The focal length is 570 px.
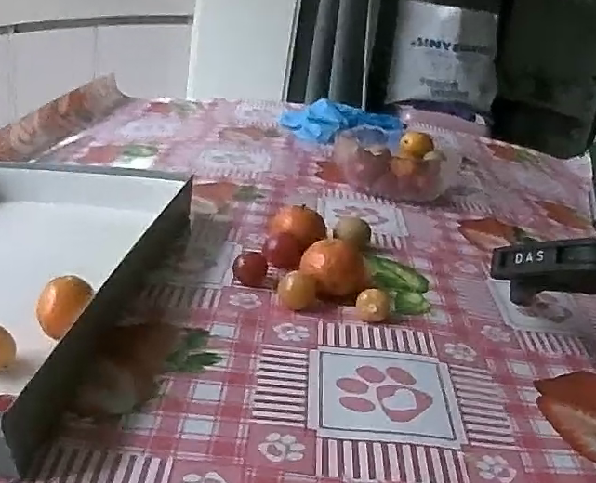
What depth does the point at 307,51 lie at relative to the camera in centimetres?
154.6

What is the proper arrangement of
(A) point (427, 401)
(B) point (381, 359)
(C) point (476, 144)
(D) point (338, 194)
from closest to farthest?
(A) point (427, 401), (B) point (381, 359), (D) point (338, 194), (C) point (476, 144)

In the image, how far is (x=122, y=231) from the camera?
421 millimetres

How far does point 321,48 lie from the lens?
1.52 metres

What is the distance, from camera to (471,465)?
0.776ft

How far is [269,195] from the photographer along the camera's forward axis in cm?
52.4

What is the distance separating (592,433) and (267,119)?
64.9cm

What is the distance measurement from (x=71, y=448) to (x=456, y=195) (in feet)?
1.59

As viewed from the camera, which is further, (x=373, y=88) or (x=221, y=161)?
(x=373, y=88)

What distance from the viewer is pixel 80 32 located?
1587 mm

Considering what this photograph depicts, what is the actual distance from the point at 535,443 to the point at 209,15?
1472mm

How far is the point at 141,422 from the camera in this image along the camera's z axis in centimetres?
24.3

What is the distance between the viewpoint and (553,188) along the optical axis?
72.8cm

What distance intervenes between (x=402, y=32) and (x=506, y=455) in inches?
58.96

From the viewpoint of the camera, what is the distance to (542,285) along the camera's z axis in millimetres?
325

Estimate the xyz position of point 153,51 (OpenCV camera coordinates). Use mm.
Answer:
(-421, -585, 1616)

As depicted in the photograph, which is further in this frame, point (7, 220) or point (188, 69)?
point (188, 69)

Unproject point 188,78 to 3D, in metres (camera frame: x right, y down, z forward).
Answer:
(-0.321, -0.499, 1.649)

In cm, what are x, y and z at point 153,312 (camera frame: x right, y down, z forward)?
(-8.4, 3.9, 32.8)

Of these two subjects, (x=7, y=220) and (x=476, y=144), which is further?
(x=476, y=144)

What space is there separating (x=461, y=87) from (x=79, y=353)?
1.54 meters

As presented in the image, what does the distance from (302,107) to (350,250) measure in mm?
588

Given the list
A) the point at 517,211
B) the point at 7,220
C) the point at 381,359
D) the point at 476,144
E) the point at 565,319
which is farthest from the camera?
the point at 476,144
